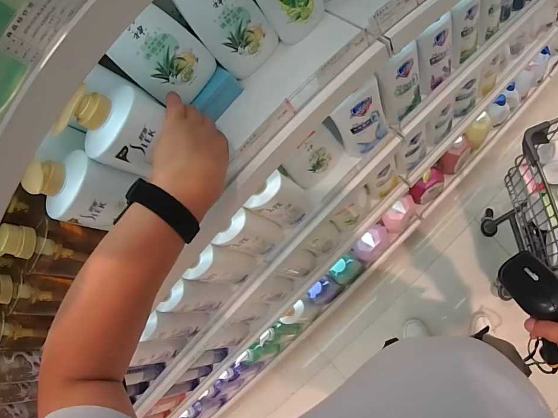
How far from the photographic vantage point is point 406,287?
128.0 cm

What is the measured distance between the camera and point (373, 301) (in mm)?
1373

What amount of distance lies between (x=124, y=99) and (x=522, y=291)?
50.1cm

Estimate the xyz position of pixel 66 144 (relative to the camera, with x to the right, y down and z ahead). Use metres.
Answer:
(-0.233, -0.079, 0.352)

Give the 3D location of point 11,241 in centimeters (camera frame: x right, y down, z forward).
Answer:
(-28.1, 2.0, 30.8)

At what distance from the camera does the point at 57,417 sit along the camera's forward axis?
210mm

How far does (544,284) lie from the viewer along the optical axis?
347 mm

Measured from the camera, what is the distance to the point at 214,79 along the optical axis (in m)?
0.47

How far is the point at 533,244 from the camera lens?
27.14 inches

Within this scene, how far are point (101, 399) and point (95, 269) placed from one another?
10.8 centimetres

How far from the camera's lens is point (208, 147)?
1.188 ft

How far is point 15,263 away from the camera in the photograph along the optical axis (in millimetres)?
367

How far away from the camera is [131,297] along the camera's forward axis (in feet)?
0.91

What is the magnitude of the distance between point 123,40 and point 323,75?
241mm

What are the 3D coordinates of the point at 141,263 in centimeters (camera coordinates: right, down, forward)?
(-11.3, 4.2, 28.3)

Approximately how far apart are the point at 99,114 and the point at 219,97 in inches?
7.59
